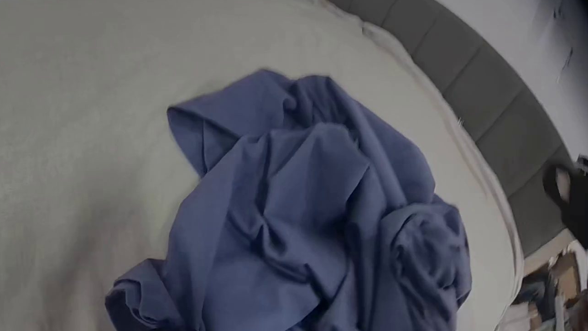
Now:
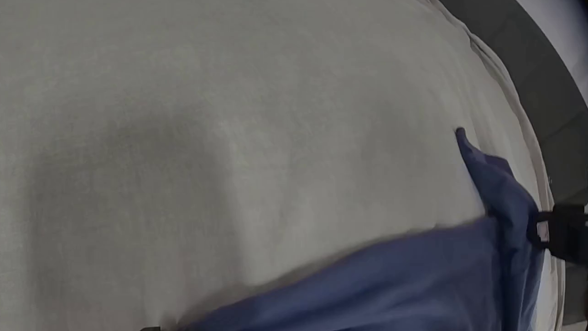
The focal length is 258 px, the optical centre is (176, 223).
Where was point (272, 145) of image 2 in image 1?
[80, 65]
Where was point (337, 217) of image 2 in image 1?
[107, 84]
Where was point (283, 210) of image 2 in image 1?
[74, 83]
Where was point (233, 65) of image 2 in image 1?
[78, 43]
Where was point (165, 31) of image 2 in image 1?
[52, 35]
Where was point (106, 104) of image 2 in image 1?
[12, 62]
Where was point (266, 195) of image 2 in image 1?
[68, 80]
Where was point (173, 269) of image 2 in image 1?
[15, 104]
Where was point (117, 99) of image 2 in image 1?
[18, 60]
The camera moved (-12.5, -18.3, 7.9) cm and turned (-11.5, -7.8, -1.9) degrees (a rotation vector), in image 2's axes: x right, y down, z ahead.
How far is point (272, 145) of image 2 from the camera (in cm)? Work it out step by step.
Match in image 1: (80, 65)
Lens distortion: too large to triangulate
Estimated depth ≈ 13.7 cm
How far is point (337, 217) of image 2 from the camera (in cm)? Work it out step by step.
Match in image 1: (107, 84)
Lens distortion: too large to triangulate
Estimated depth ≈ 12.7 cm
